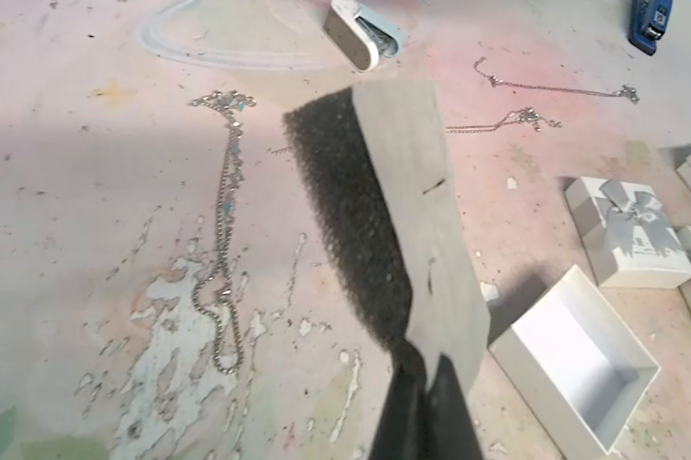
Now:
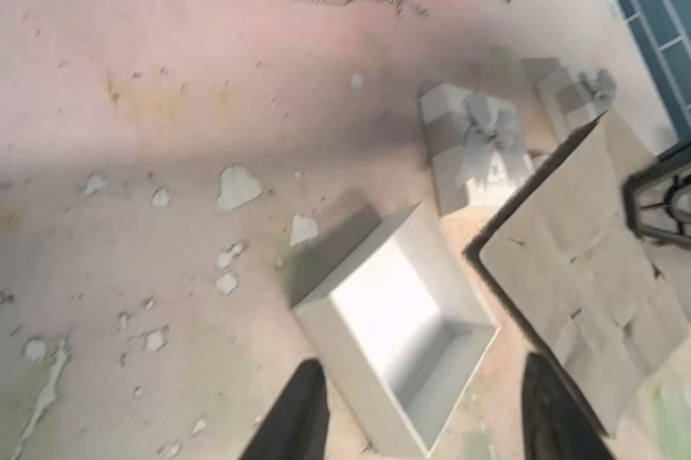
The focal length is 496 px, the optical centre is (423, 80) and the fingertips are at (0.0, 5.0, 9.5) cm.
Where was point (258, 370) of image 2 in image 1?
[471, 388]
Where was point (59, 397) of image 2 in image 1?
[359, 386]
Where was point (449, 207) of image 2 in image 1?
[602, 275]
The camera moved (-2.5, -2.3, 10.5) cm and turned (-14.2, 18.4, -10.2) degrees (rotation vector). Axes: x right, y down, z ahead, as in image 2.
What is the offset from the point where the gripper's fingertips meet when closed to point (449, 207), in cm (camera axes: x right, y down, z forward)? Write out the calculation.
Match in image 1: (602, 275)
Lens distortion: small, but non-square pixels can throw off triangulation
Estimated depth ≈ 29.4 cm
Right of the camera ≈ 1.5 cm
Down from the camera ≈ 7.0 cm
Offset = (right, down, depth) - fingertips = (1.5, 7.0, 29.4) - (0.0, 5.0, 9.5) = (1.5, 2.0, 19.9) cm
Between the fingers? no
